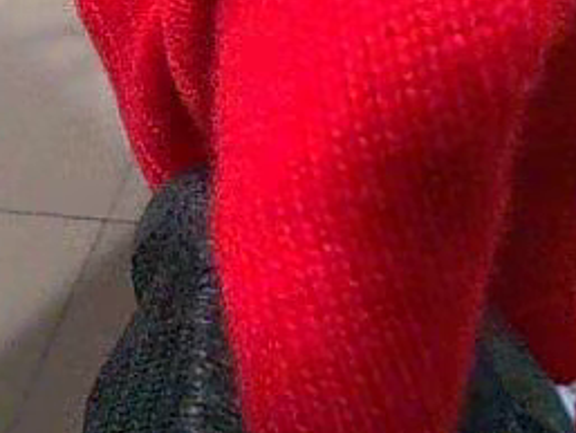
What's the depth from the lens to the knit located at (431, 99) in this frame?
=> Roughly 5.1 cm from the viewpoint.
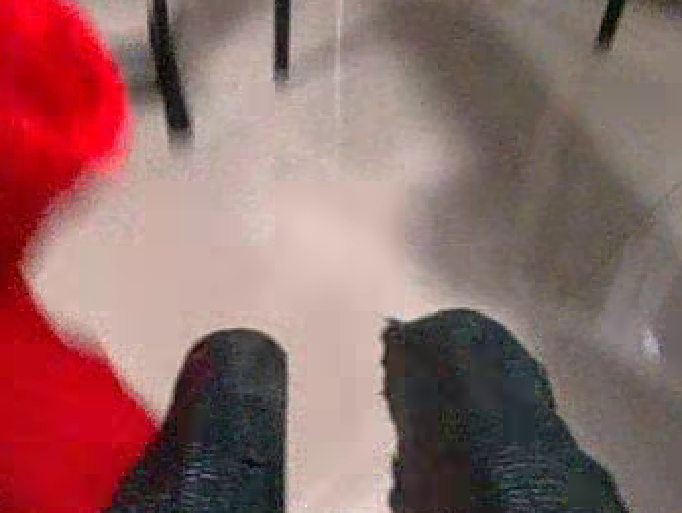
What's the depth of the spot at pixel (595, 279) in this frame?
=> Roughly 98.5 cm from the viewpoint.
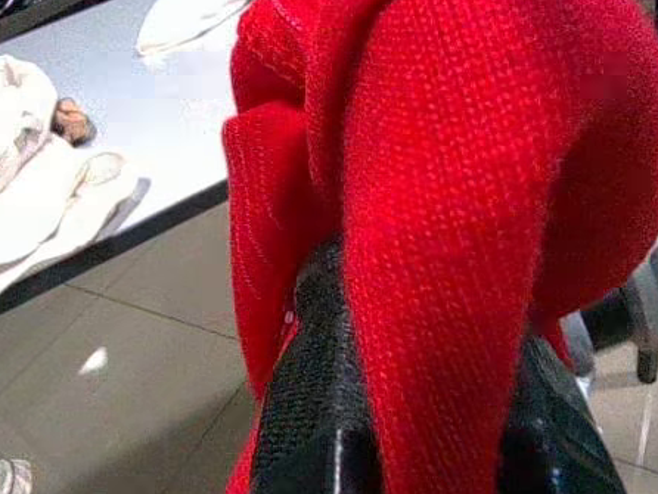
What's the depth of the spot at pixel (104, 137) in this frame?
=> Roughly 51.4 cm from the viewpoint.
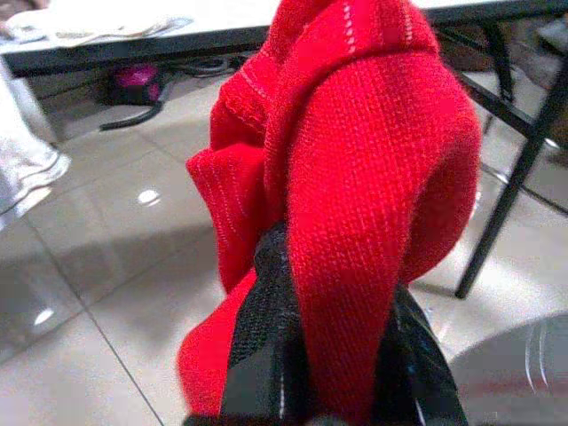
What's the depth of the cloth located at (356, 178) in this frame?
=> Roughly 5.2 cm from the viewpoint.
